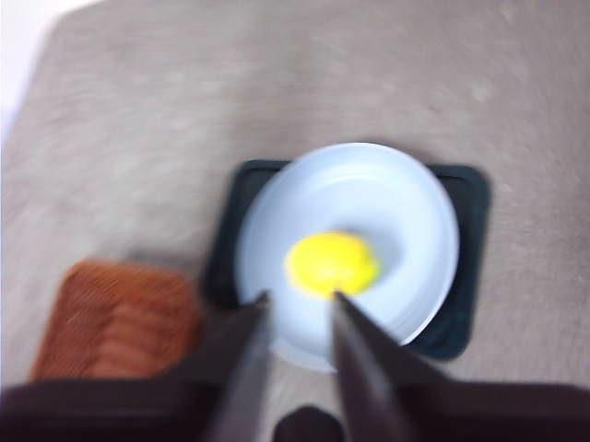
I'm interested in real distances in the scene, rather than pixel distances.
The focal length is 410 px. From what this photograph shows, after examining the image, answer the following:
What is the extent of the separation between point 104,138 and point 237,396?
612 mm

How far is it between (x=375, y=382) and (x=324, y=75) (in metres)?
0.412

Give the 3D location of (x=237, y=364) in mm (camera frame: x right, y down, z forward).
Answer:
(-13, 30, 85)

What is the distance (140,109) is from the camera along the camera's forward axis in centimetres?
59.0

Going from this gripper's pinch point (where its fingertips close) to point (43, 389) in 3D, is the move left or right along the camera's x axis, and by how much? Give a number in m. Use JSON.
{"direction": "left", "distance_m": 0.036}

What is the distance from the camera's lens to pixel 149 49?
0.623 m

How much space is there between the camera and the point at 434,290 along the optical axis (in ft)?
1.025

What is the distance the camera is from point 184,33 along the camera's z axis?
0.591 meters

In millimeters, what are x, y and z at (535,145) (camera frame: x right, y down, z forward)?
(183, -59, 329)

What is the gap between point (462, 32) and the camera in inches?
15.25

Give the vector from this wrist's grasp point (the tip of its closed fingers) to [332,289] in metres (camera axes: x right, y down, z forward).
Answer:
(0.022, 0.024, 0.194)

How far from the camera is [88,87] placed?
677 mm

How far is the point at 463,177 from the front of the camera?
0.341 meters

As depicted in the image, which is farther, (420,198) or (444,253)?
(420,198)

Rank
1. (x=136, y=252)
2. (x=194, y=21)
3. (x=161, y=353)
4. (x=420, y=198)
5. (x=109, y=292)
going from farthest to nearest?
(x=194, y=21) > (x=136, y=252) > (x=109, y=292) > (x=161, y=353) > (x=420, y=198)

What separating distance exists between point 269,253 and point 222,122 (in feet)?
0.648

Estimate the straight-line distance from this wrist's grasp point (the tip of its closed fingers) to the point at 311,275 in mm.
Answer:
198

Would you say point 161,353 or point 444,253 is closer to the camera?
point 444,253

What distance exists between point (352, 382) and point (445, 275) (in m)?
0.225

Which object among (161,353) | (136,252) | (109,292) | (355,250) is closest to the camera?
(355,250)

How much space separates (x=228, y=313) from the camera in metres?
0.418

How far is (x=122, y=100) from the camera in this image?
0.618 m

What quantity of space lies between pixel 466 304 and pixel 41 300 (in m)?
0.538

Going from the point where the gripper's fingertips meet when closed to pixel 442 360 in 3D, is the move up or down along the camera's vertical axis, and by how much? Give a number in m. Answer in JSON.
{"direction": "down", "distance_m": 0.075}

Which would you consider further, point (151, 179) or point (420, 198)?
point (151, 179)

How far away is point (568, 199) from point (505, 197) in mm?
41

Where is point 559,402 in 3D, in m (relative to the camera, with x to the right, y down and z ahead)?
(0.034, 0.024, 0.055)
